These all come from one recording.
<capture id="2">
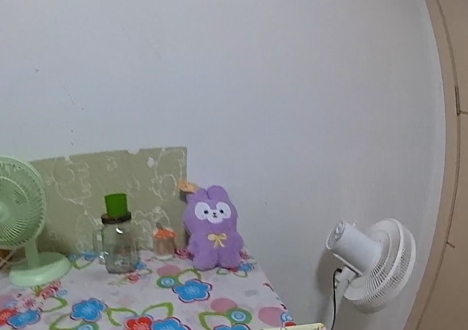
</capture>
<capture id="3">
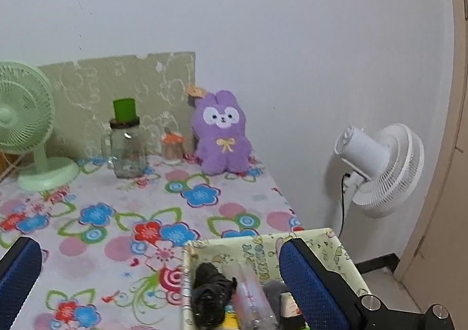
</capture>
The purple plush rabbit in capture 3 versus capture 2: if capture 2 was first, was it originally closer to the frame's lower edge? Yes.
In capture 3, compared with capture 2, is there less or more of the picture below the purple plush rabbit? More.
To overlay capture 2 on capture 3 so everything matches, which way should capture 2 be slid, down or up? Up.
